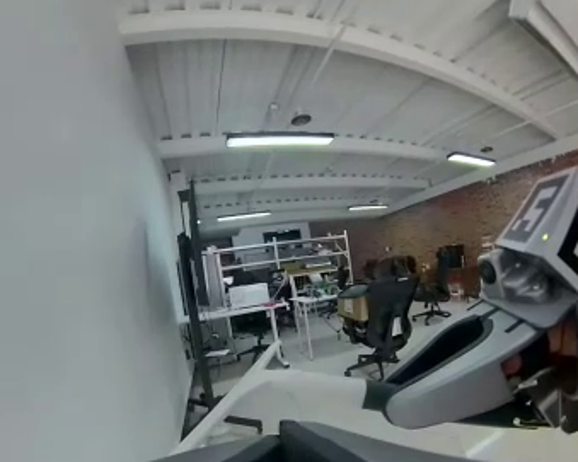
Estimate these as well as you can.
- depth to point x=184, y=99: 2.41 metres
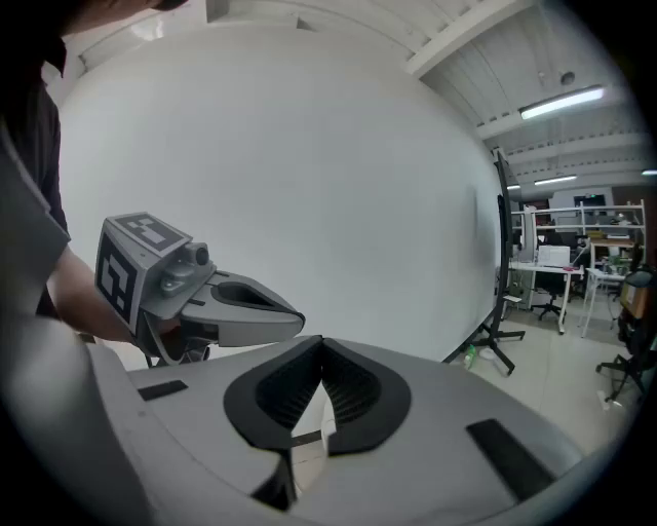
- depth to point x=447, y=201: 0.91 metres
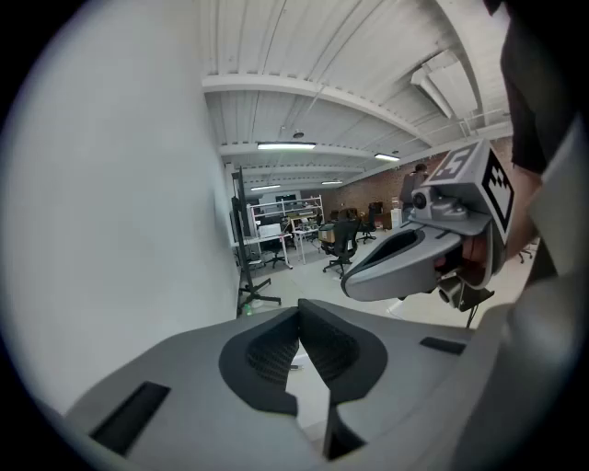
- depth to point x=166, y=249: 0.49 metres
